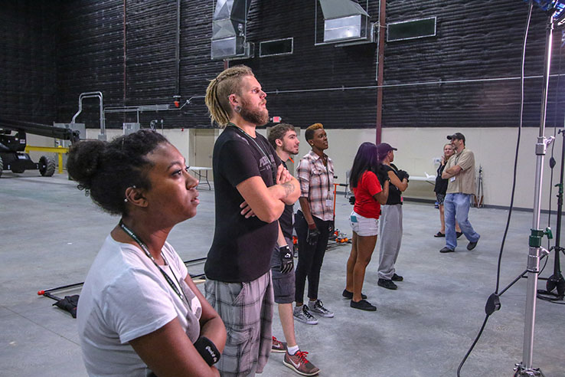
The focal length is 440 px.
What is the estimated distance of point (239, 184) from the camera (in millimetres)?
1849

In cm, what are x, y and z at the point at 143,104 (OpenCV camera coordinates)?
(-578, -349, 1820)

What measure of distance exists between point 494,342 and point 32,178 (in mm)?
16680

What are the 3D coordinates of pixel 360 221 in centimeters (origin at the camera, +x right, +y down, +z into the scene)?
(71, 30, 399)

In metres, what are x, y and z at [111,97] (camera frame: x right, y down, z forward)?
(-7.56, -4.01, 19.34)

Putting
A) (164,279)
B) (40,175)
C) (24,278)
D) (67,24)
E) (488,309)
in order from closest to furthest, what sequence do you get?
(164,279), (488,309), (24,278), (40,175), (67,24)

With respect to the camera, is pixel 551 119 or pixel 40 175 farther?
pixel 40 175

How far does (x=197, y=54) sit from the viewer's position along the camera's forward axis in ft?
53.8

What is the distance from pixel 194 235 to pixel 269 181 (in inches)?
211

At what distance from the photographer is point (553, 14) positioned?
9.00ft

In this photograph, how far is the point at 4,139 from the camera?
15.1 metres

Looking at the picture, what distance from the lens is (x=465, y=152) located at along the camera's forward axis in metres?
6.32

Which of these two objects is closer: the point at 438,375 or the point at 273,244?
the point at 273,244

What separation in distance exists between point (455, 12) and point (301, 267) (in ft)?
34.2

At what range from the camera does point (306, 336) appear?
136 inches

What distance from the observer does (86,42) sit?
20.1 m

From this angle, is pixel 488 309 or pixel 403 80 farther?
pixel 403 80

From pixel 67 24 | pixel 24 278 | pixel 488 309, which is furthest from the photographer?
pixel 67 24

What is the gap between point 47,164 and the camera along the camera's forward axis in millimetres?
16516

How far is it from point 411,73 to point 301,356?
10830 mm

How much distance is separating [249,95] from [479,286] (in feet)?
12.8

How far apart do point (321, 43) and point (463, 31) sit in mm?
4086

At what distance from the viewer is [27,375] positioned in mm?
2795
